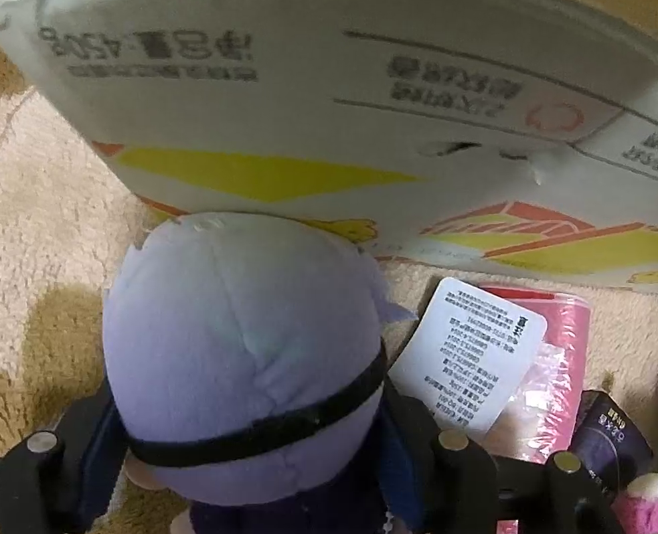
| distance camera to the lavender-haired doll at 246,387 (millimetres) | 72 |
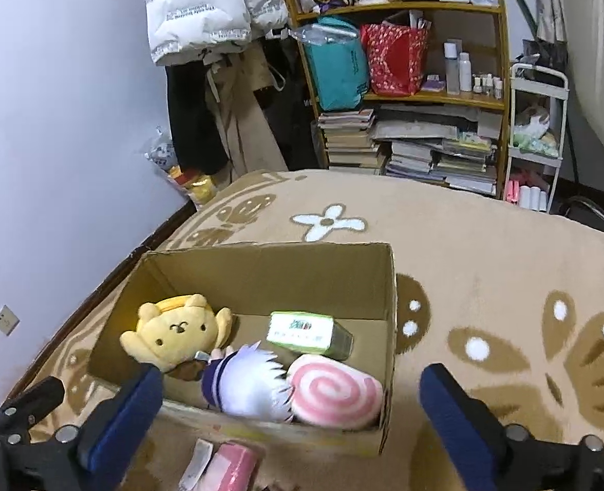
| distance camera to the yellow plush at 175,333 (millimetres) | 270 |
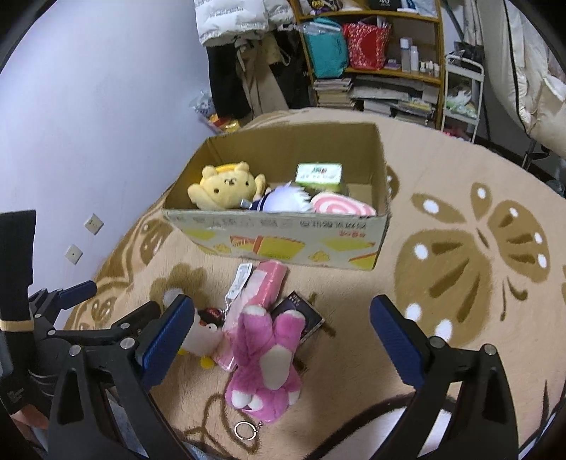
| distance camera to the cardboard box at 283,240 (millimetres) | 223 |
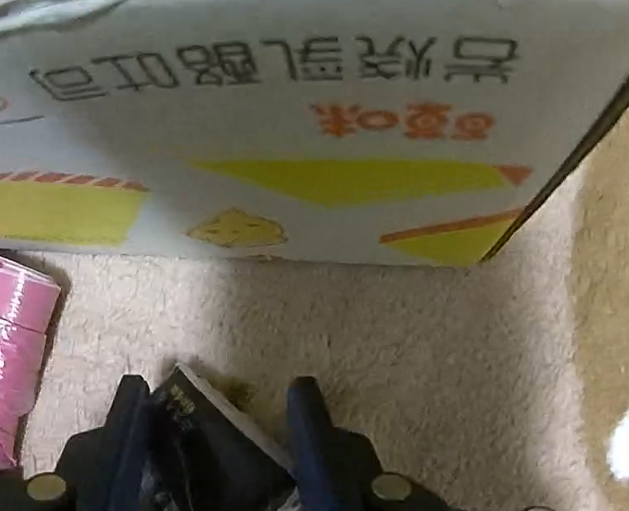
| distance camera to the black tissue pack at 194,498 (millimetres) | 104 |
